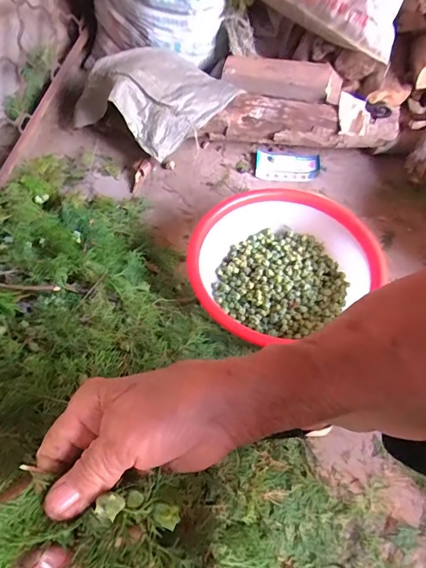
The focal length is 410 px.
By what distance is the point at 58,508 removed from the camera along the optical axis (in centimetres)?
20.2

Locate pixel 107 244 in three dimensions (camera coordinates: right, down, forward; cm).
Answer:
(-22.7, -8.5, 86.9)

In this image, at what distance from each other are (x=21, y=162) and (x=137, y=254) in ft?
1.422

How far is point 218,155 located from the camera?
1.070 metres

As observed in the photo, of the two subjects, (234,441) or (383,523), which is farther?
(383,523)

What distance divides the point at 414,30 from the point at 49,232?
3.485 ft

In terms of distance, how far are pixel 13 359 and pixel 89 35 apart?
1013 mm

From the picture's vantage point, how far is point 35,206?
33.42 inches

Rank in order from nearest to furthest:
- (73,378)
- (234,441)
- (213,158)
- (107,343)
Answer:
(234,441) → (73,378) → (107,343) → (213,158)

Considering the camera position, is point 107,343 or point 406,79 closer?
point 107,343

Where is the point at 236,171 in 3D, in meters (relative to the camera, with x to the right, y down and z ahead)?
(0.060, -0.287, 1.035)

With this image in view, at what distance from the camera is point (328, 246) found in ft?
2.843

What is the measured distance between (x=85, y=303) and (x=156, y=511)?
46.2cm

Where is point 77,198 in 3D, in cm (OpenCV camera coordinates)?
(-31.9, -20.1, 95.4)

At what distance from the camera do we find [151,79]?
0.921 m

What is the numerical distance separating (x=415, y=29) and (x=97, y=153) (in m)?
0.893

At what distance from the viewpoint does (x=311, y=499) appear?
2.144ft

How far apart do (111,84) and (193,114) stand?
0.205m

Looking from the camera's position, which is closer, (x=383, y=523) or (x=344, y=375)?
(x=344, y=375)

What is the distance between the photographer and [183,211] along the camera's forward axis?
973mm

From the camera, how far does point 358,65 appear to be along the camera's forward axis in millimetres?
993

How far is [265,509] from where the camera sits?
618mm

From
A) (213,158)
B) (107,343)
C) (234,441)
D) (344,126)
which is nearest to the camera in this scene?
(234,441)
